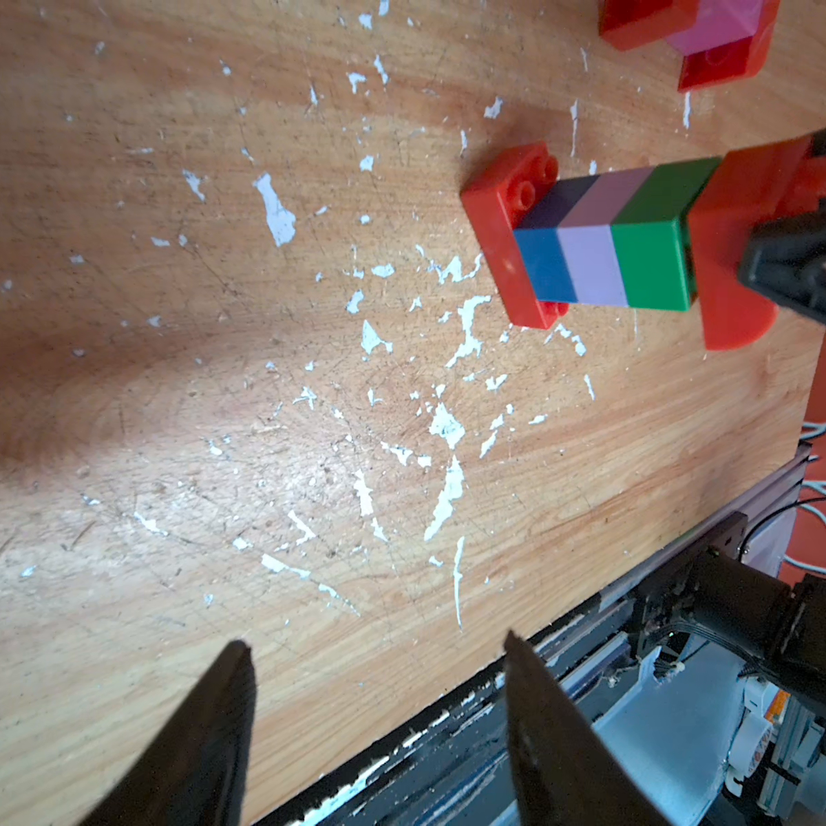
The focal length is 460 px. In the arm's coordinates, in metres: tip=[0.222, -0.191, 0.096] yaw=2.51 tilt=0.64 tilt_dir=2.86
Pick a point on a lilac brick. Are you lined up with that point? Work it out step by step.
Lilac brick: at (586, 225)
Spot straight below the gripper: (236, 506)
Error right in the picture ≈ 0.108 m
Error up in the picture ≈ 0.086 m
Picture right, in the arm's axes = (cos(yaw), sin(yaw)) = (cos(2.51), sin(2.51)) = (-0.807, 0.590)
Picture up, in the arm's axes = (-sin(yaw), cos(yaw)) = (-0.590, -0.807)
Move = error right · picture right + error up · picture up = 0.108 · (-0.807, 0.590) + 0.086 · (-0.590, -0.807) = (-0.138, -0.006) m
New position = tip + move = (0.222, -0.191) + (-0.138, -0.006) = (0.084, -0.197) m
Distance to move = √((-0.138)² + (-0.006)²) = 0.138 m
Lined up (within 0.02 m)? 0.138 ≥ 0.02, so no
